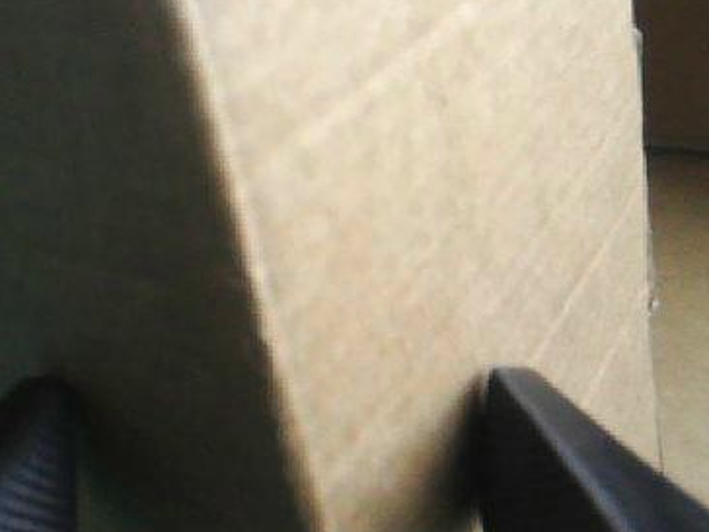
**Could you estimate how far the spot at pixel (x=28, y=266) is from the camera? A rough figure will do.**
approx. 11 cm

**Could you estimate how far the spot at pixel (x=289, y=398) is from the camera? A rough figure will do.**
approx. 9 cm

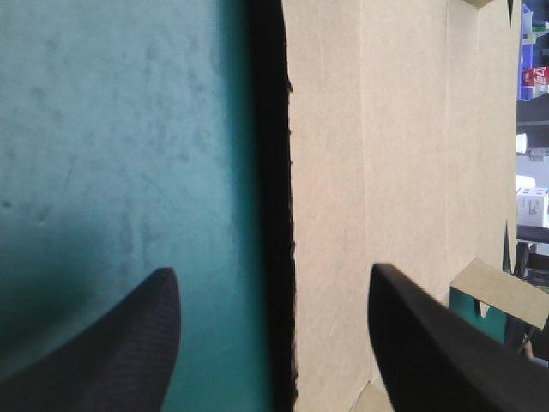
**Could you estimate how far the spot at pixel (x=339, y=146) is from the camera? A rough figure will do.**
approx. 22 cm

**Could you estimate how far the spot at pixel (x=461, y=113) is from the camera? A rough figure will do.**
approx. 42 cm

